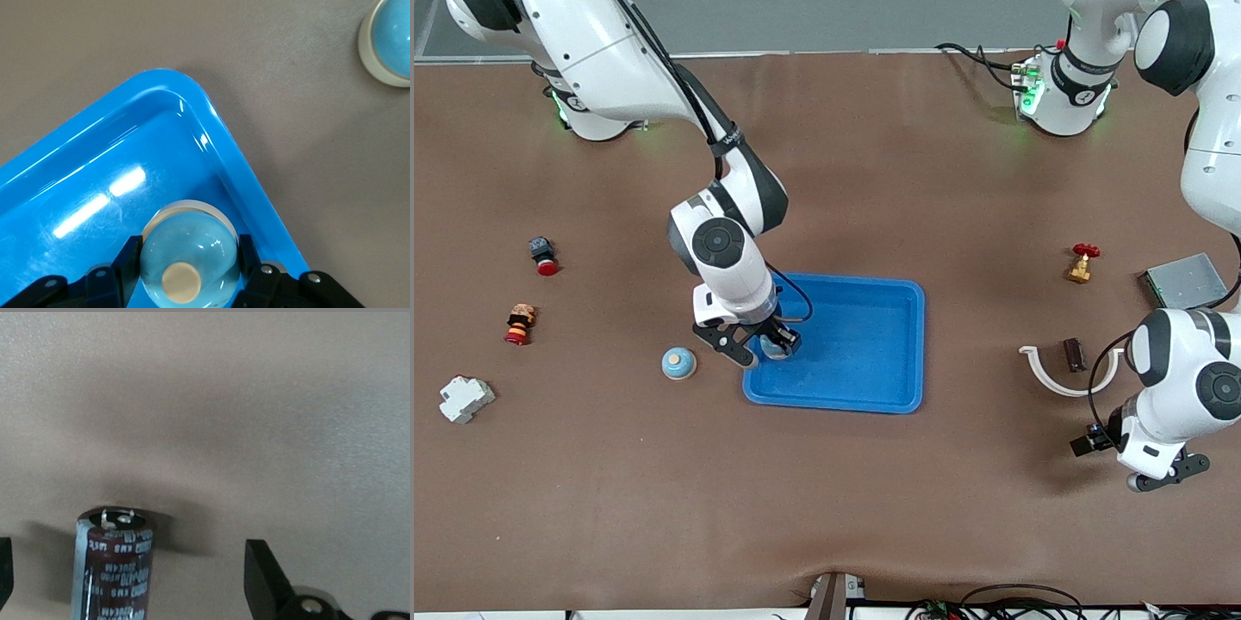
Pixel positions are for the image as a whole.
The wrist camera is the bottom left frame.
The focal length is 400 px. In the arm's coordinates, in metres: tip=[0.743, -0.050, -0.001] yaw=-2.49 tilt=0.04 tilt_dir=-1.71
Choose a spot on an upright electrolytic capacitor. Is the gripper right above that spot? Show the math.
Upright electrolytic capacitor: pixel (114, 576)
Spot straight below the gripper: (128, 560)
Error right in the picture: about -0.004 m
Error up in the picture: about 0.007 m (as if seen from straight overhead; perspective puts the point's pixel below the landing spot)
Picture right, in the arm's axes = (cos(yaw), sin(yaw)) = (cos(-2.49), sin(-2.49)) = (-0.795, -0.606)
Picture up, in the arm's axes = (-sin(yaw), cos(yaw)) = (0.606, -0.795)
Move = error right * picture right + error up * picture up = -0.004 * (-0.795, -0.606) + 0.007 * (0.606, -0.795) = (0.007, -0.003) m
New position = tip + move = (0.743, -0.050) + (0.007, -0.003) = (0.750, -0.053) m
Length of the move = sqrt(0.007^2 + (-0.003)^2) = 0.008 m
Lined up (within 0.02 m)? 0.008 < 0.02, so yes
